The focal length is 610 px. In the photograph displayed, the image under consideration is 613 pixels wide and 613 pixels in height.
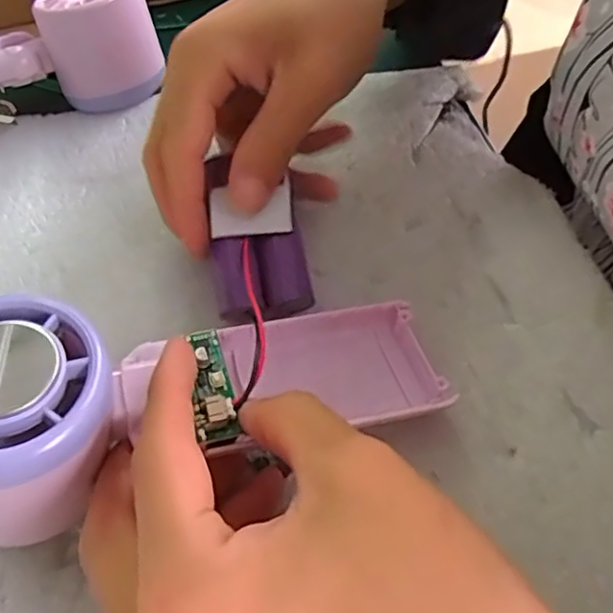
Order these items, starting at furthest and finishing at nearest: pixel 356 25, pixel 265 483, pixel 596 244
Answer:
pixel 596 244
pixel 356 25
pixel 265 483

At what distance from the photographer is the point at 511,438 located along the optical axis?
0.22 meters

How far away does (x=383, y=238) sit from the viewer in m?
0.27

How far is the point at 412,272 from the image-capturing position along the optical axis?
0.26 metres

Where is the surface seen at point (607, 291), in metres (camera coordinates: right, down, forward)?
(0.116, -0.008, 0.255)

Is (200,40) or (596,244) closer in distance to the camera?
(200,40)

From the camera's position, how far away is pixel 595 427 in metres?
0.23

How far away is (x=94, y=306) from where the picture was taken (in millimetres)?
239

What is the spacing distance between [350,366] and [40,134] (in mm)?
193

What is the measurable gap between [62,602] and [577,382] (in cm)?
18.3

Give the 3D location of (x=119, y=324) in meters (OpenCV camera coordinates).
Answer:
(-0.074, 0.006, 0.236)

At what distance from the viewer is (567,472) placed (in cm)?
21.6

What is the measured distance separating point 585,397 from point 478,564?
0.376ft

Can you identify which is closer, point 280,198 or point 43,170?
point 280,198

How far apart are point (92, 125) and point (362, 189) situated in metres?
0.14

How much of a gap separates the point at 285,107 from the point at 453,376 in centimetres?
11.5

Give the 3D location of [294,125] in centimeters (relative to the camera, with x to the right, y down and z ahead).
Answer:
(-0.5, -6.8, 22.2)

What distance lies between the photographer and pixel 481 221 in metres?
0.27

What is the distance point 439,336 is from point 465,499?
58mm

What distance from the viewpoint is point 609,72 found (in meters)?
0.22

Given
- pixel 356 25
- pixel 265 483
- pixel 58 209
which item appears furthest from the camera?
pixel 58 209

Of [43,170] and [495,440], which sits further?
[43,170]

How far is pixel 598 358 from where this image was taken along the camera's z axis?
0.782ft
